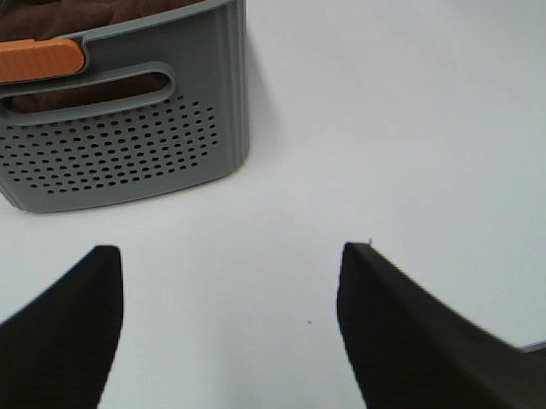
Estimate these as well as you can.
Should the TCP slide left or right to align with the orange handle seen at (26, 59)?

left

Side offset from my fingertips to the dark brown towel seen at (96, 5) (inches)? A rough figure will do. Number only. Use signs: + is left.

4

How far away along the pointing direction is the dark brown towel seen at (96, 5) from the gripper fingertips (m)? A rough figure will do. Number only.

0.32

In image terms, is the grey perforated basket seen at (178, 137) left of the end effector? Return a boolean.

True

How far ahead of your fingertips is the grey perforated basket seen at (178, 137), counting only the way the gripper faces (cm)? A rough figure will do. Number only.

27

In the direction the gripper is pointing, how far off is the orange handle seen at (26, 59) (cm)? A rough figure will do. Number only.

20

